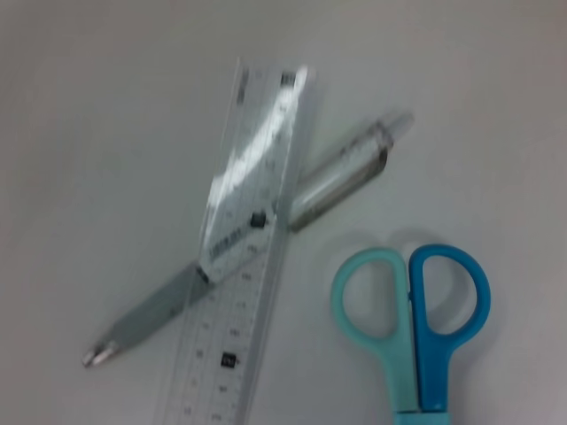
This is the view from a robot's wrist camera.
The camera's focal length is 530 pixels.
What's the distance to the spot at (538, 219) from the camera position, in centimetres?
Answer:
19.5
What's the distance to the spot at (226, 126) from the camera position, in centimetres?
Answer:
20.2
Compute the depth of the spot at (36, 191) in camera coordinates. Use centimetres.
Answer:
21.7
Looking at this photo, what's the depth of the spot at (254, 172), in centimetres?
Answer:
19.9
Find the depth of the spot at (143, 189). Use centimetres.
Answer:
21.2
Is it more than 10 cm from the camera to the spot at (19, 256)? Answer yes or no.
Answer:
yes
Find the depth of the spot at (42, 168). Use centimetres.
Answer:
21.8
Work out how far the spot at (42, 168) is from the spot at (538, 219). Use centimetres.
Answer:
19.1
